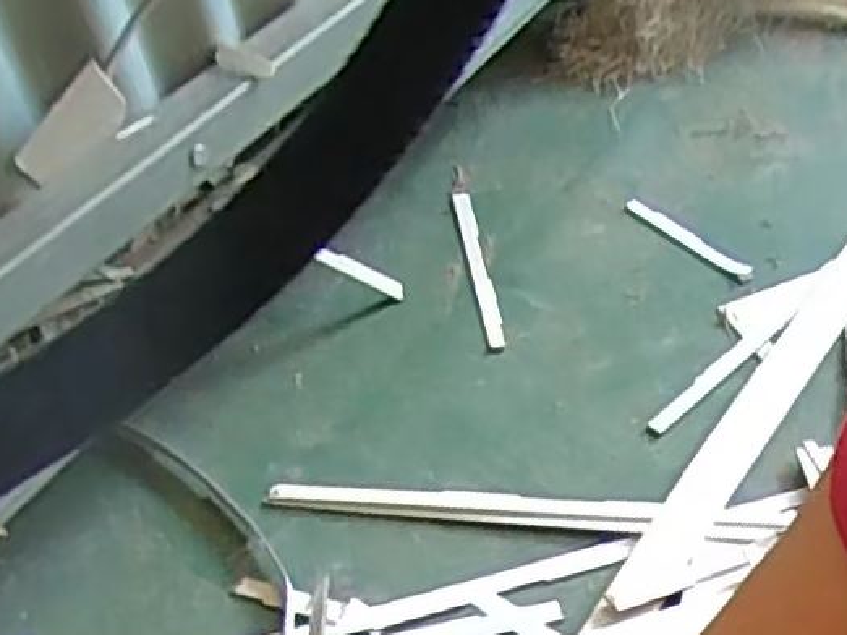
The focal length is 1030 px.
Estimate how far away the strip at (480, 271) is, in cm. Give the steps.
Edge pixels: (457, 190), (499, 351)
True span ~ 11.9 cm
Span in pixels = sqrt((499 - 457)**2 + (351 - 190)**2) = 166 px
Distance from the camera = focal length * true span / span in pixels = 1030 * 11.9 / 166 = 73.8 cm
